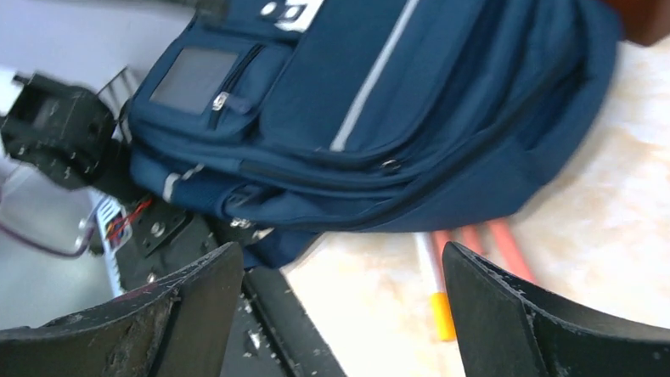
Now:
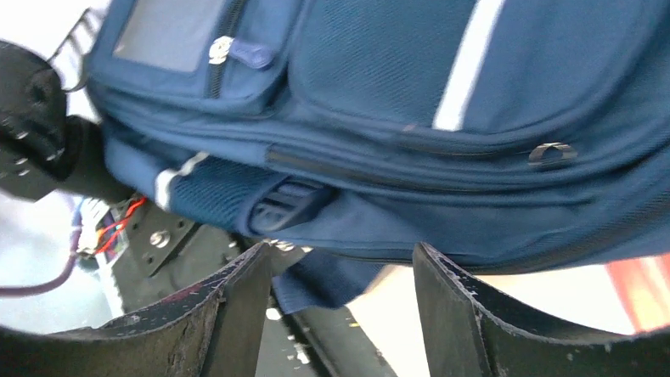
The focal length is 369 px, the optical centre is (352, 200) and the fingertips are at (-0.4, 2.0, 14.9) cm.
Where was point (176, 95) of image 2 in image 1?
[187, 127]
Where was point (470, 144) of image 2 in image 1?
[348, 159]
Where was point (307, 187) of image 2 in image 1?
[262, 186]
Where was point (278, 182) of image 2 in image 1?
[245, 182]
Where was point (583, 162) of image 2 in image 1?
[405, 171]
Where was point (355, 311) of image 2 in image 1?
[290, 280]
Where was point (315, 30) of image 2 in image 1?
[278, 95]
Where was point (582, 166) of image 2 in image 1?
[404, 173]
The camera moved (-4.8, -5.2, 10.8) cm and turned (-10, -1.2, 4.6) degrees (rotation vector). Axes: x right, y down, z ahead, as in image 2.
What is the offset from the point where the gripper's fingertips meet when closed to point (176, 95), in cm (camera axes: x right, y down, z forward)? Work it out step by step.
Same point in image 1: (187, 127)
Lens distortion: small
Without the rotation = (187, 127) rotated by (10, 1.2, -4.6) degrees = (180, 72)
Shift in y = 72 − 95 = -23 px
Pixels from centre = 72 − 200 = -128 px
Depth = (focal length × move down − pixels from centre × move ahead) / shift = (369 × (-5.2) − (-128) × 10.8) / (-23) = (-1918.8 − (-1382.4)) / (-23) = -536.4 / (-23) = 23.3 cm
Right of the camera ≈ -11.3 cm
Down from the camera ≈ -6.7 cm
From the fingertips = (right, down, depth) − fingertips = (-11.3, -6.7, 23.3) − (-0.4, 2.0, 14.9) = (-10.9, -8.7, 8.4) cm
Between the fingers? no
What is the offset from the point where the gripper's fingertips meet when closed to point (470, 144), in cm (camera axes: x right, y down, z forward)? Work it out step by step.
Same point in image 1: (348, 159)
Lens distortion: small
Without the rotation = (348, 159) rotated by (10, 1.2, -4.6) degrees = (350, 92)
Shift in x = 350 − 470 = -120 px
Pixels from centre = 350 − 352 = -2 px
Depth = (focal length × move right − pixels from centre × move ahead) / shift = (369 × (-4.8) − (-2) × 10.8) / (-120) = (-1771.2 − (-21.6)) / (-120) = -1749.6 / (-120) = 14.6 cm
Right of the camera = (x − centre x) × depth / focal length = (470 − 352) × 14.6 / 369 = 4.7 cm
Down from the camera = (y − centre y) × depth / focal length = (144 − 200) × 14.6 / 369 = -2.2 cm
From the fingertips = (right, down, depth) − fingertips = (4.7, -2.2, 14.6) − (-0.4, 2.0, 14.9) = (5.1, -4.2, -0.3) cm
Between the fingers? no
